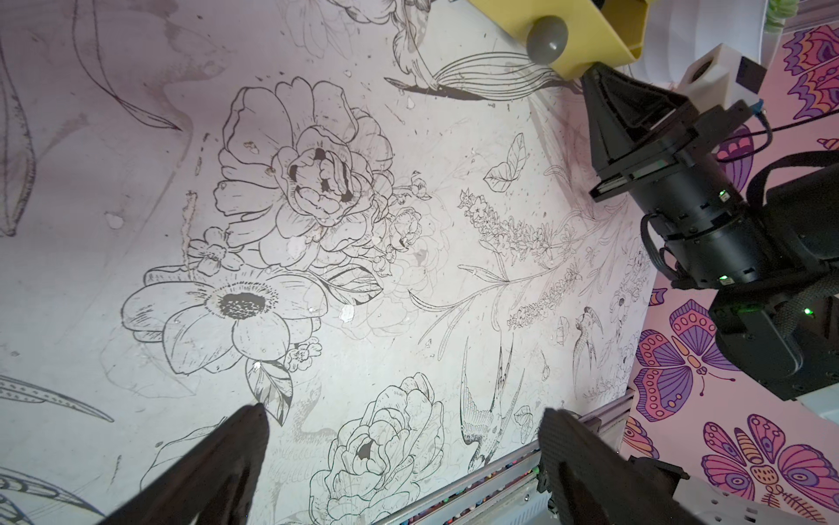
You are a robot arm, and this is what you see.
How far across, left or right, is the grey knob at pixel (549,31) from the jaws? Right: 10.7 cm
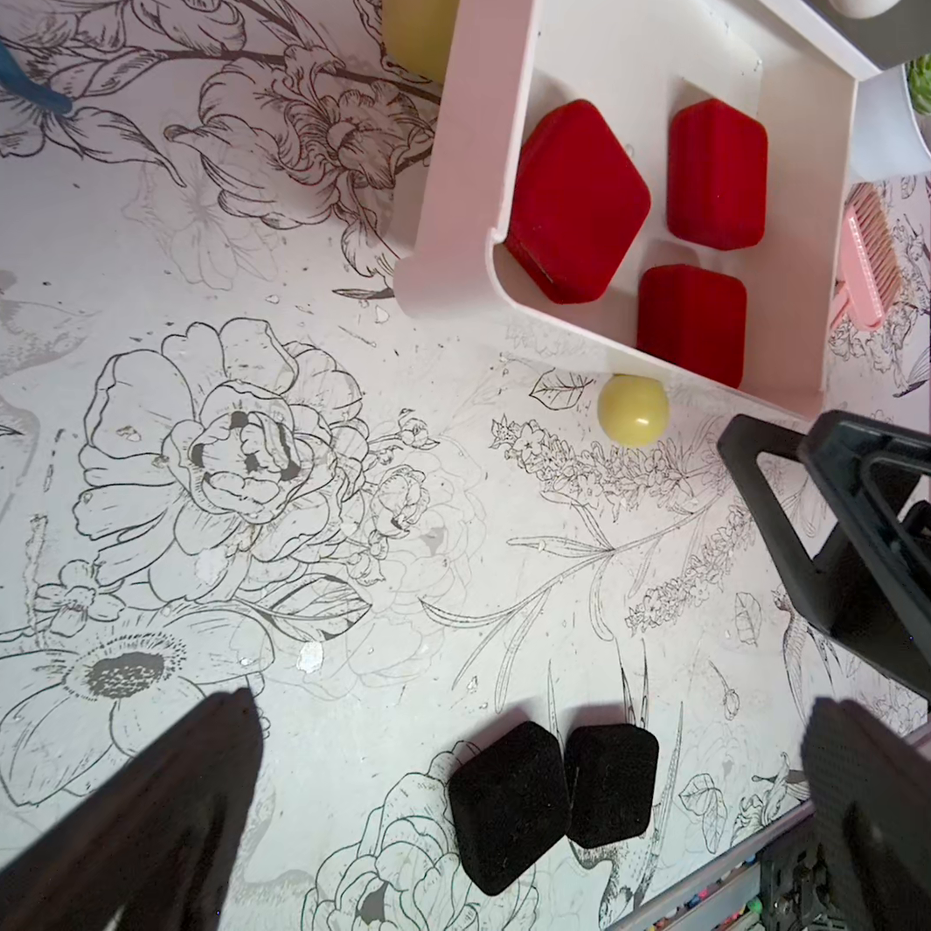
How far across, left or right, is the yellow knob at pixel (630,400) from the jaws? Right: 3.7 cm
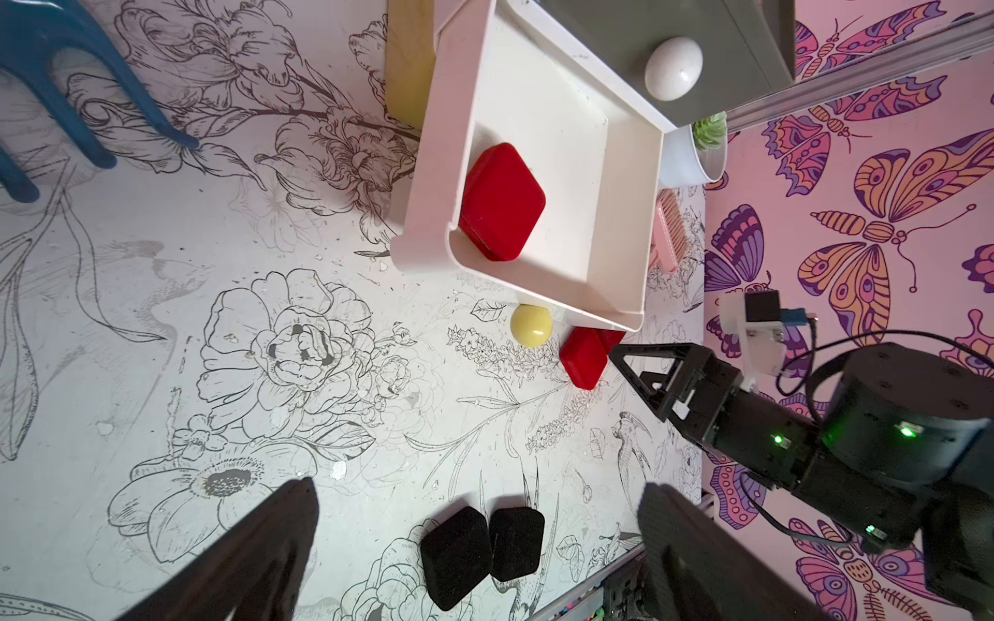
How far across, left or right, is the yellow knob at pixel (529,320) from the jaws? Right: 3.2 cm
